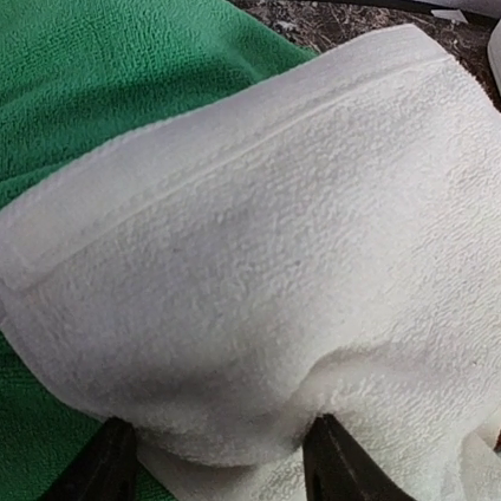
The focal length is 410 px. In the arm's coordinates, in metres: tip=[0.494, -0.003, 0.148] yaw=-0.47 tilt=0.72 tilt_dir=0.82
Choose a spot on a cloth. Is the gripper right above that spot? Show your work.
Cloth: pixel (292, 252)
Going straight down, the gripper lands at: (219, 433)
Offset right in the picture ≈ 0.010 m
Offset up in the picture ≈ 0.043 m
Picture right, in the arm's axes = (cos(yaw), sin(yaw)) = (cos(-0.47), sin(-0.47)) = (0.892, -0.453)
Picture up, in the arm's axes = (-sin(yaw), cos(yaw)) = (0.453, 0.892)
Move = offset right × picture right + offset up × picture up = 0.010 × (0.892, -0.453) + 0.043 × (0.453, 0.892) = (0.028, 0.034) m
Goal = tip + move = (0.494, -0.003) + (0.028, 0.034) = (0.522, 0.031) m
Distance to move = √(0.028² + 0.034²) = 0.044 m
Lined up (within 0.02 m)? 0.044 ≥ 0.02, so no
